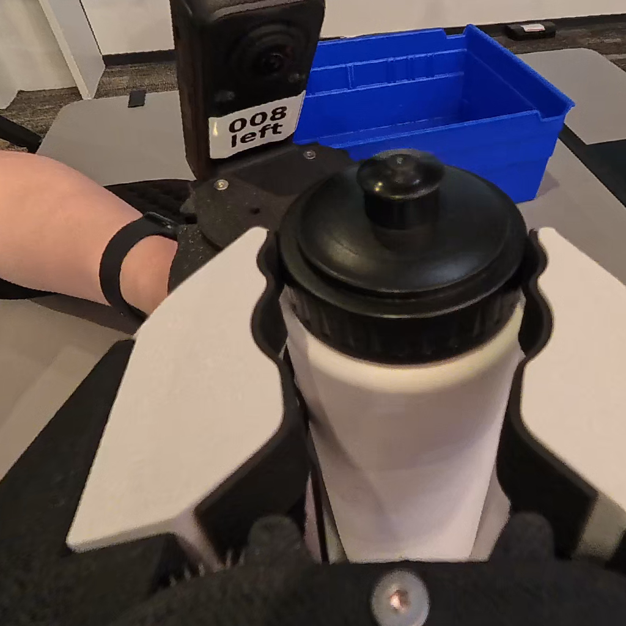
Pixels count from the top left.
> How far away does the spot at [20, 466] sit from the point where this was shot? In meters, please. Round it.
0.08 meters
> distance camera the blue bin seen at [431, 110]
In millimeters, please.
541 millimeters
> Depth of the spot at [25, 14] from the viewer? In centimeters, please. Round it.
235 centimeters
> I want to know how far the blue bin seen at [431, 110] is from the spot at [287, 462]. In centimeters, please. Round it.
55 centimeters
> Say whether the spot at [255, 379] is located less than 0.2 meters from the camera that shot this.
Yes
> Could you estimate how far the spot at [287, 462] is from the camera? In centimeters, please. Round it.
8 centimeters
